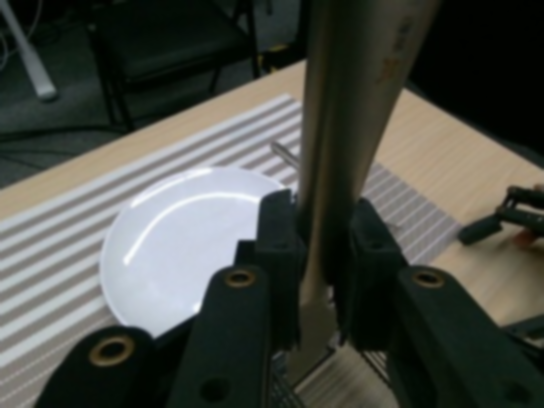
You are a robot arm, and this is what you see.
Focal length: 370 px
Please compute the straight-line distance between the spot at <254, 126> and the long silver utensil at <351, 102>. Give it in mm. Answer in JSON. {"answer_mm": 433}
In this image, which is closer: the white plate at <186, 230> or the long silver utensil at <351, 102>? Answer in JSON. {"answer": "long silver utensil"}
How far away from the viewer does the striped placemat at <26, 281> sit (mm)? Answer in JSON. {"answer_mm": 336}
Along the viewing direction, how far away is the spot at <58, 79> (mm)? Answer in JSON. {"answer_mm": 1600}
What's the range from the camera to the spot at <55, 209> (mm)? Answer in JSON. {"answer_mm": 386}
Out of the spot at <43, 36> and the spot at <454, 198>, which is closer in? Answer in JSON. {"answer": "spot at <454, 198>"}
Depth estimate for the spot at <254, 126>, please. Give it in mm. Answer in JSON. {"answer_mm": 476}
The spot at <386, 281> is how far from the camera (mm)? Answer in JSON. {"answer_mm": 78}
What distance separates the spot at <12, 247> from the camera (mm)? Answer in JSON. {"answer_mm": 357}
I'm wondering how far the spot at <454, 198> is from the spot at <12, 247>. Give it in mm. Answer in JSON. {"answer_mm": 461}
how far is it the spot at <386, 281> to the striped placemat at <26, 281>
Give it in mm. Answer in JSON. {"answer_mm": 360}
